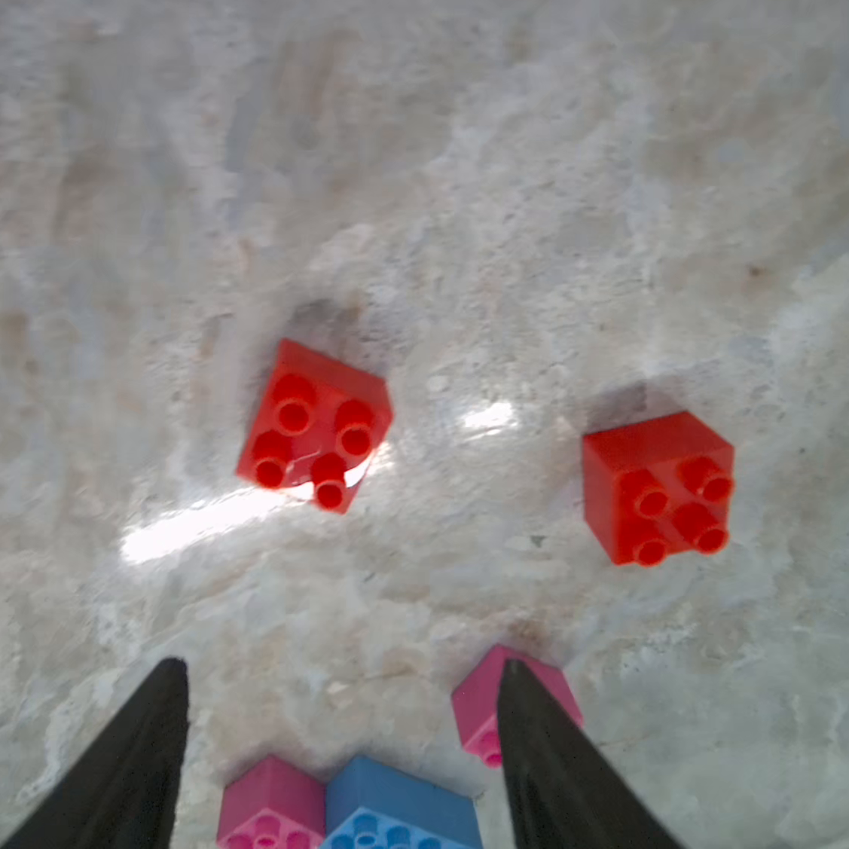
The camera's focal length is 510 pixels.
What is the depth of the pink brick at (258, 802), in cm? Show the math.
True size ≈ 4.3 cm
Edges: (222, 802), (324, 802)
Size in pixels = 324 - 222 = 102 px
Depth = focal length * true size / size in pixels = 510 * 4.3 / 102 = 21.5 cm
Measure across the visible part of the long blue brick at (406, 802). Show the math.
True size ≈ 6.7 cm
Edges: (325, 802), (472, 802)
Size in pixels = 472 - 325 = 147 px
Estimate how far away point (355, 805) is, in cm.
20.3
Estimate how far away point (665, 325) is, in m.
0.15
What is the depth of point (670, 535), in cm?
14.6
